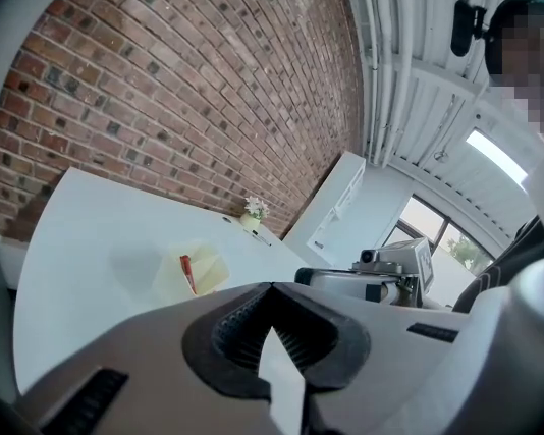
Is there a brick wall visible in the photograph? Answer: Yes, there is.
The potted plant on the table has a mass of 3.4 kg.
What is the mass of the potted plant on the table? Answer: The potted plant has a stated mass of 3.4 kg.
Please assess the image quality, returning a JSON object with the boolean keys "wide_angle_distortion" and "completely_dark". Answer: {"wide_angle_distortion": true, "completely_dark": false}
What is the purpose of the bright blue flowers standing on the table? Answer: The flowers are white, not bright blue.
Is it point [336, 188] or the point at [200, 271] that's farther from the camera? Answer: Point [336, 188]
